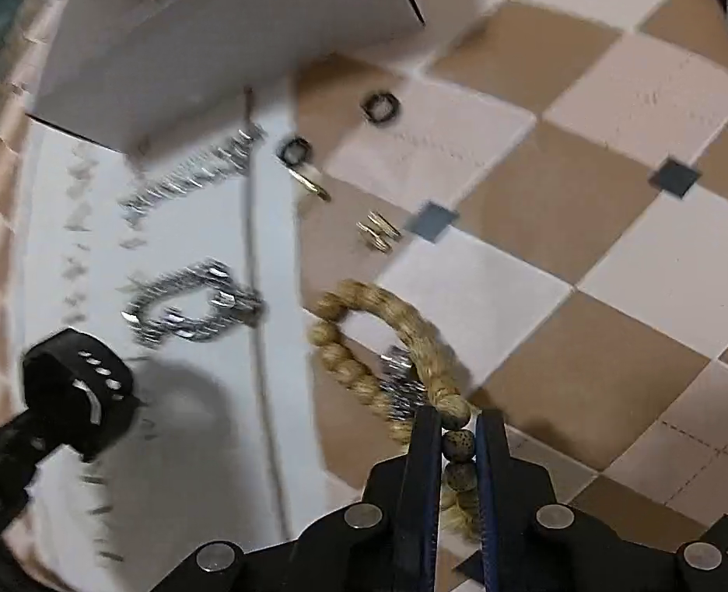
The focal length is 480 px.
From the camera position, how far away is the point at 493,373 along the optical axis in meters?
0.147

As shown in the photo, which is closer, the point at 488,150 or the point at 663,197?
the point at 663,197

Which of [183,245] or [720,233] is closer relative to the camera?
[720,233]

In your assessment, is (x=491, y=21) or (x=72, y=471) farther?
(x=72, y=471)

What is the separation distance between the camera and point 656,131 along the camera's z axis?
131 millimetres

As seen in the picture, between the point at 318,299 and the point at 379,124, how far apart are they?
0.228 feet

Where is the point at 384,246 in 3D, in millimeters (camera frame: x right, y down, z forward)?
(7, -17, 167)

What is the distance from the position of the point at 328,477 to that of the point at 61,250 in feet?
0.733

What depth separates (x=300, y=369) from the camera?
0.577 ft

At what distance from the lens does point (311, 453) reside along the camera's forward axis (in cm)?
17.1

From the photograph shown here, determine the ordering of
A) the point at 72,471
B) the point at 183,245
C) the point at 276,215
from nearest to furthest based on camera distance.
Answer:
the point at 276,215 < the point at 183,245 < the point at 72,471

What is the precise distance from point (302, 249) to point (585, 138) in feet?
0.358

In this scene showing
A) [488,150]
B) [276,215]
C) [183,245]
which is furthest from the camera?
[183,245]

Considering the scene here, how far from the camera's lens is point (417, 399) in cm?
15.4

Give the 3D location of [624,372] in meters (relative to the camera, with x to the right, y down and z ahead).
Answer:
(0.079, 0.024, 0.129)

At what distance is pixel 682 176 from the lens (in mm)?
126

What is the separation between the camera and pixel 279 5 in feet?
0.507

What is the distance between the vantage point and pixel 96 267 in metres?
0.238

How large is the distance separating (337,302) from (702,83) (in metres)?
0.154

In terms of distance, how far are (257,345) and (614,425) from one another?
0.132 m

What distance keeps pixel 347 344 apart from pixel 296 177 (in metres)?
0.069

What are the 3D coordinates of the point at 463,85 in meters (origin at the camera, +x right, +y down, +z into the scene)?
(0.034, -0.077, 0.162)

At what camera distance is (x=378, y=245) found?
0.551 feet
